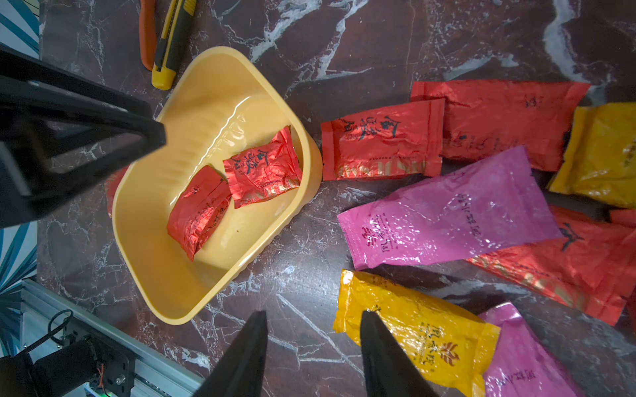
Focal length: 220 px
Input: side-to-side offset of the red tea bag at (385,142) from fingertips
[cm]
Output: right 5.8 cm
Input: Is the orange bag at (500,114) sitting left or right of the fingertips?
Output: right
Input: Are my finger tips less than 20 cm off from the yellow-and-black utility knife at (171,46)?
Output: nope
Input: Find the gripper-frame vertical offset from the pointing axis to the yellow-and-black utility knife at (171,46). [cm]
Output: up 12.0 cm
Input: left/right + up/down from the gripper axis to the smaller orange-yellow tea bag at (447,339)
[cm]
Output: right 9.7 cm / down 7.2 cm
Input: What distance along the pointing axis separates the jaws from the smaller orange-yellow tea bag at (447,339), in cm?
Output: 3.9 cm
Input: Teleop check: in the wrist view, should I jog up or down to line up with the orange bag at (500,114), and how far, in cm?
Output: up 6.5 cm
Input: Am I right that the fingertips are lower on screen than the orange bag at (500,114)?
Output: yep
